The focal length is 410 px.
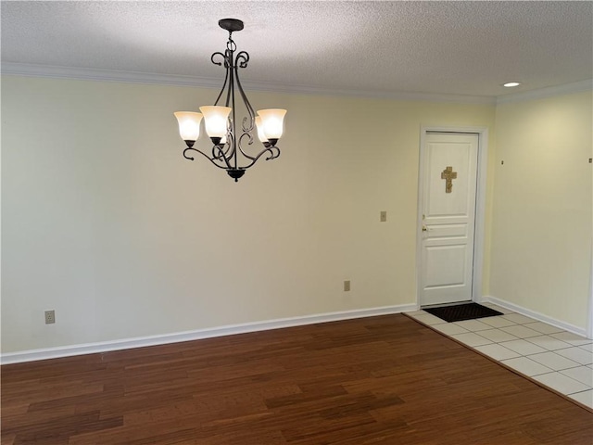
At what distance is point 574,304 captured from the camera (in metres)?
4.02

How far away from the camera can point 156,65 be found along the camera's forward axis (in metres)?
3.23

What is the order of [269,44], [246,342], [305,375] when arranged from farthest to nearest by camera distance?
[246,342] > [305,375] > [269,44]

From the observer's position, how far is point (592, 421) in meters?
2.62

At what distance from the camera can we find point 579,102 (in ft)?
12.8

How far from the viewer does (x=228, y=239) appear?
3.94 m

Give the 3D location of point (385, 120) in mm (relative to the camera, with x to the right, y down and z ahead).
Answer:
(954, -1082, 4375)

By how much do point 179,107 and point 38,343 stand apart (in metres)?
2.36

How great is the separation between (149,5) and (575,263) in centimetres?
422

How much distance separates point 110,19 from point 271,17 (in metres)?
0.89

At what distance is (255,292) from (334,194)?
1.29 metres

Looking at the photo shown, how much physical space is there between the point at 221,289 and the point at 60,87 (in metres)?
2.21

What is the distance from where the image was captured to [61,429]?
2553 mm

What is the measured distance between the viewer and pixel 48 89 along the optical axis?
3.33 metres

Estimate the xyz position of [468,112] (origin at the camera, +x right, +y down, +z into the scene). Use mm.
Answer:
(1957, -1250, 4672)

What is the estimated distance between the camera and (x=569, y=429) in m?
2.54

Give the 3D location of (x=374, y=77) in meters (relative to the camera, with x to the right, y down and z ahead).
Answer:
(0.70, -1.29, 3.64)

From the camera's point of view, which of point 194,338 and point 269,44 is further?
point 194,338

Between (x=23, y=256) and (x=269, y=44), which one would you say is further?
(x=23, y=256)

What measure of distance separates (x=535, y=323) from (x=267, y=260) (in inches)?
114

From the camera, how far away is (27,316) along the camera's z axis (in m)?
3.42

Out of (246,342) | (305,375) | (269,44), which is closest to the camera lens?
(269,44)

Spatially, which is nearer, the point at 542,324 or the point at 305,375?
the point at 305,375
